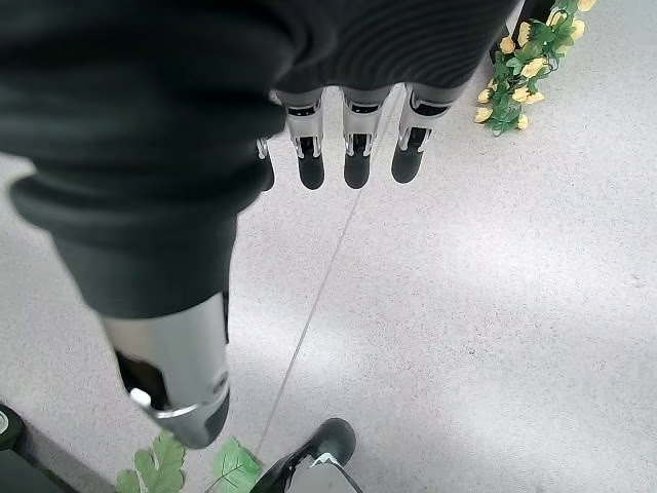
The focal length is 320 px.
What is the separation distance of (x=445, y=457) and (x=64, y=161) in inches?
19.31

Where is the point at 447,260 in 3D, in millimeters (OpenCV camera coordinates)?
(194, -4, 472)

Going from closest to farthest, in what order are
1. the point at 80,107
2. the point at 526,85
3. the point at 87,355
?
the point at 80,107 < the point at 526,85 < the point at 87,355

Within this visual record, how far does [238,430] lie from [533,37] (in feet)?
2.170

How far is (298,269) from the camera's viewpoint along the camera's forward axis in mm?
511

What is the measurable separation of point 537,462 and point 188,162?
0.515 m

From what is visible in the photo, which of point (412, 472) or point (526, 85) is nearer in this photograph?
point (412, 472)

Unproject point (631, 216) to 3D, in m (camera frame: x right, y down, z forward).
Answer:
(0.436, -0.064, 0.441)

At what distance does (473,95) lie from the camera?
535mm

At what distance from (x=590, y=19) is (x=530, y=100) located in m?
0.242

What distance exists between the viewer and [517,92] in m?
0.466

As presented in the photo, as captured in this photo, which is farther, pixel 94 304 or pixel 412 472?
pixel 412 472

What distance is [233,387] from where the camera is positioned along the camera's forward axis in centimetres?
48.1

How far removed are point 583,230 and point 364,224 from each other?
298 mm

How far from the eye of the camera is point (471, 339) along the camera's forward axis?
438 mm

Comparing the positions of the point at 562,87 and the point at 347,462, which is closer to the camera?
the point at 347,462

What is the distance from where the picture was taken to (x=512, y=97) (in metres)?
0.471

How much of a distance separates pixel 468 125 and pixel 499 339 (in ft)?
1.095

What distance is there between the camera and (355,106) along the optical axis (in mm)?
136

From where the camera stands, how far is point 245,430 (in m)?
0.462

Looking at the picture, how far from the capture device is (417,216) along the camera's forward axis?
1.633ft

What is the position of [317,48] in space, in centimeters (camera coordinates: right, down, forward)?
(0.1, -4.2, 6.4)

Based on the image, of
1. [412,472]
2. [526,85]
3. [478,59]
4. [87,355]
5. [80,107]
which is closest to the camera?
[80,107]
